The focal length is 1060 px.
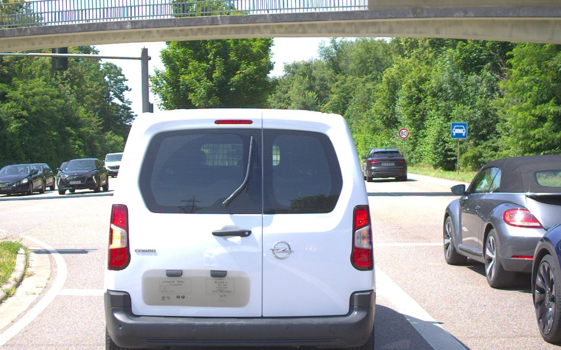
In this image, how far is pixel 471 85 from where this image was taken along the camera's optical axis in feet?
190

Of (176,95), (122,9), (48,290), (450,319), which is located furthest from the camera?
(176,95)

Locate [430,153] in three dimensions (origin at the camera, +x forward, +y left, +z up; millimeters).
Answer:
(70913, -10005, 1452)

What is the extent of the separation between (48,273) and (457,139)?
53.8 metres

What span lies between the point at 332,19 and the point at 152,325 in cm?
3049

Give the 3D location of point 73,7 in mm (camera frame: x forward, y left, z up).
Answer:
(39259, 7633, 6142)

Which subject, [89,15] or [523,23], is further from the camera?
[89,15]

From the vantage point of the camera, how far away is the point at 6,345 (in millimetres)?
8416

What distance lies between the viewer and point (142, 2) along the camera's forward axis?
3836 centimetres

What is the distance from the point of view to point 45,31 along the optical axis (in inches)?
1550

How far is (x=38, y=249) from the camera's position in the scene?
16349mm

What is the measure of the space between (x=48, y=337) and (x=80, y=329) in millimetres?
483

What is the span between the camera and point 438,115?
69635 mm

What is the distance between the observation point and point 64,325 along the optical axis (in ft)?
30.8

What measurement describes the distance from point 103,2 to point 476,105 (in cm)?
2557

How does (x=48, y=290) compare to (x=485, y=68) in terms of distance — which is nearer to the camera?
(x=48, y=290)

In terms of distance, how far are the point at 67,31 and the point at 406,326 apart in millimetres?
31851

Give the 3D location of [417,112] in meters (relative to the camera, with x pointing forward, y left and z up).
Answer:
(71.77, -9.24, 4.17)

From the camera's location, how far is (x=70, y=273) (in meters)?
13.4

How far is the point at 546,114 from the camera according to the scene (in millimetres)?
46716

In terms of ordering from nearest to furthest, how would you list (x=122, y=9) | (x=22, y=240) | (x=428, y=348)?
(x=428, y=348) < (x=22, y=240) < (x=122, y=9)

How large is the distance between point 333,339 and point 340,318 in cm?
19

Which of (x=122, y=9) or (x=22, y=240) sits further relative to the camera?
(x=122, y=9)
